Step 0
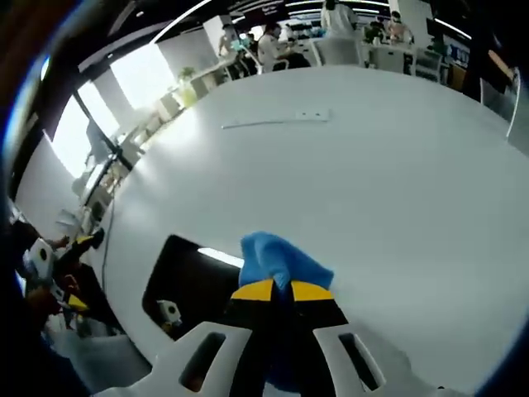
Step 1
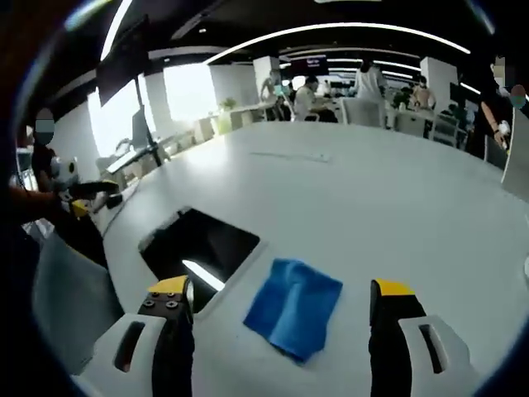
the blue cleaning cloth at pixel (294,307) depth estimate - 15 cm
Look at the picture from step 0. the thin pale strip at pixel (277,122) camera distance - 40 cm
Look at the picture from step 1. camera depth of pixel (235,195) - 39 cm
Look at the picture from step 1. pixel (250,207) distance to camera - 34 cm
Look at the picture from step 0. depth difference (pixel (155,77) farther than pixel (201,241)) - 269 cm
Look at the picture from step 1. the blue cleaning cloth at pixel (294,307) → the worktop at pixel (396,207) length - 27 cm
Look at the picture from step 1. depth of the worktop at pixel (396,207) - 28 cm
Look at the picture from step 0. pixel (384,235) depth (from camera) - 18 cm
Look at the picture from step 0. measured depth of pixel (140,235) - 30 cm
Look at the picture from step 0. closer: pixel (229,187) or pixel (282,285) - pixel (282,285)
